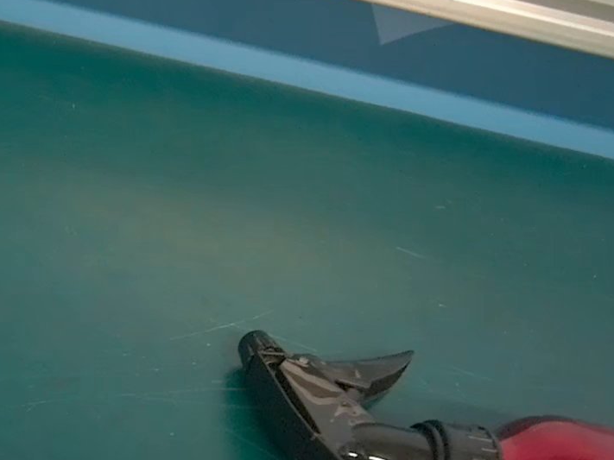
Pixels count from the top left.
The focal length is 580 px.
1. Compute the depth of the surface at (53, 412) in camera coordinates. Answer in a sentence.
From the viewpoint of this photo, the surface at (53, 412) is 17.4 cm away.
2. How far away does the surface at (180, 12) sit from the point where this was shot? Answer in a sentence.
The picture puts the surface at (180, 12) at a depth of 37.0 cm.
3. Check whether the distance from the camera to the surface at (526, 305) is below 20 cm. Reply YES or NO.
NO.
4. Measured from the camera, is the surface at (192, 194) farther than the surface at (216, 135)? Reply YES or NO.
NO.
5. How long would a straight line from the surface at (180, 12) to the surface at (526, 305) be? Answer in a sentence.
distance from the surface at (180, 12) to the surface at (526, 305) is roughly 23.6 cm
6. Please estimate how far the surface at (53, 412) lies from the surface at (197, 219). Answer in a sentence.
The Euclidean distance from the surface at (53, 412) to the surface at (197, 219) measures 12.6 cm.
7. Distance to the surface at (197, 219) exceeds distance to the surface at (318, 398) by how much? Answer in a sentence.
In this image, the surface at (197, 219) is behind the surface at (318, 398) by roughly 8.8 cm.
